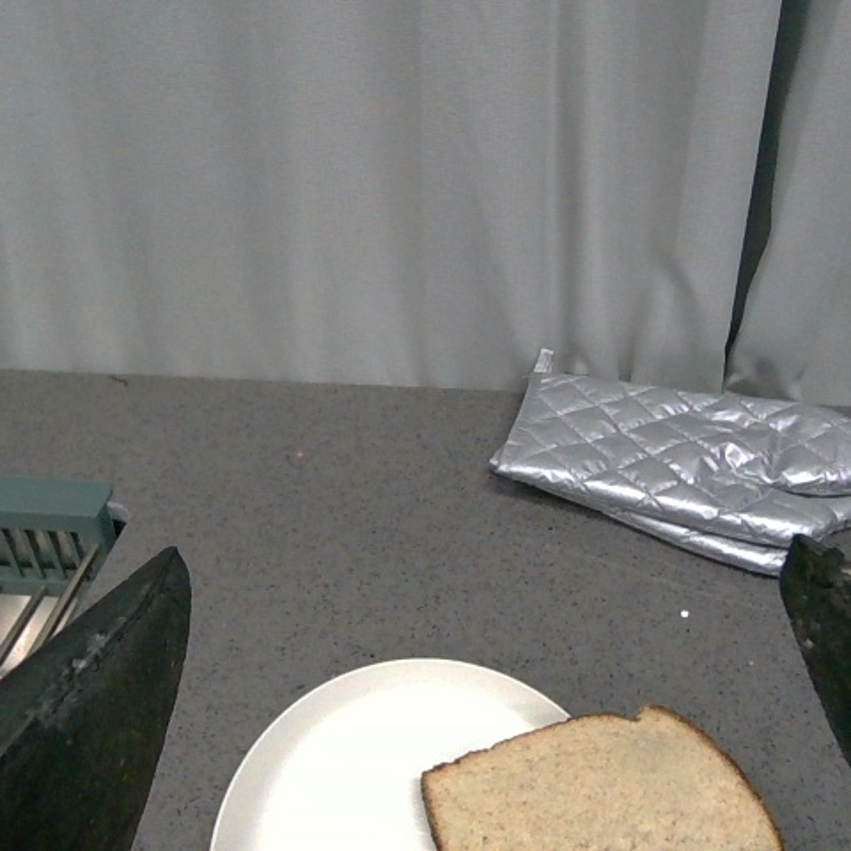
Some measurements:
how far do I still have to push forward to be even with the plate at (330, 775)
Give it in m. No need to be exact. Measured along the approach axis, the fingertips are short of the plate at (330, 775) by 0.14 m.
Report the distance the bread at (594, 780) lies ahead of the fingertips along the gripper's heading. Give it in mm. Along where the gripper points, the separation between its tips and the bread at (594, 780) is 119 mm.
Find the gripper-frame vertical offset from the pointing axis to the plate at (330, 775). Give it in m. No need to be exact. For the arm to point straight at the plate at (330, 775), its up/down shift in the end effector's frame is 0.25 m down.
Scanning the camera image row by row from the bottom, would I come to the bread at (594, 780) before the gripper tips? Yes.
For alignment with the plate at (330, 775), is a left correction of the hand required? Yes
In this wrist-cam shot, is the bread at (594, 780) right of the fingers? Yes
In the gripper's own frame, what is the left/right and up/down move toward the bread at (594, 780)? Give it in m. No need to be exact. The in-plane displacement from the gripper axis to the bread at (594, 780) amounts to 0.07 m to the right and 0.23 m down.
